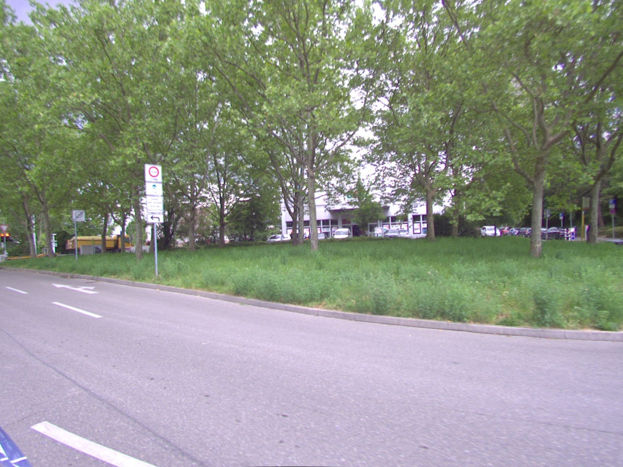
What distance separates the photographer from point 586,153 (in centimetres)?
2546

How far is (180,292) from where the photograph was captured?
1063 centimetres

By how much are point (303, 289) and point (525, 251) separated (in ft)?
37.1

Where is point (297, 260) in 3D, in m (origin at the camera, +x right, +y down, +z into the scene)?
(-0.55, 1.02, 15.21)

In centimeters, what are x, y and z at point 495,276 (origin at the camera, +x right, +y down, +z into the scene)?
(478, 108, 1032)

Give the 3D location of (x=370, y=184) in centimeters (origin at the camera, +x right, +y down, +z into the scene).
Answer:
(549, -445, 3648)

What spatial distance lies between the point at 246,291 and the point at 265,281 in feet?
1.68

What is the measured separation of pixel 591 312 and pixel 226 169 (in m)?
40.7

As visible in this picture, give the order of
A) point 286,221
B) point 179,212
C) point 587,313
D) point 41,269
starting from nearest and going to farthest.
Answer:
point 587,313 → point 41,269 → point 179,212 → point 286,221

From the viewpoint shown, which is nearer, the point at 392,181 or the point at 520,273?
the point at 520,273

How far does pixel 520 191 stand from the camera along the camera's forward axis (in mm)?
36328

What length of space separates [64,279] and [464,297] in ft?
55.3

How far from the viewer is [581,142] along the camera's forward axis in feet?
70.6

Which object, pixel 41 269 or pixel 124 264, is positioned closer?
pixel 124 264

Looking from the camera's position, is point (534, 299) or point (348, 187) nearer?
point (534, 299)

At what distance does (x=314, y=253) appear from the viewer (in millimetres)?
15159

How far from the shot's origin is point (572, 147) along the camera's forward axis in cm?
2340

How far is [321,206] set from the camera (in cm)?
6085

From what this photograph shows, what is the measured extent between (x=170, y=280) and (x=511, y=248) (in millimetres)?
14785

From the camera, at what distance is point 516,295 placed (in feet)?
23.5

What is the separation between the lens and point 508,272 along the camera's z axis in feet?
34.0

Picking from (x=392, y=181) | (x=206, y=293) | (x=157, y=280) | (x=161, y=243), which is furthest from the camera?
(x=161, y=243)

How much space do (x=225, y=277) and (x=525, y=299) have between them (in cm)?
708
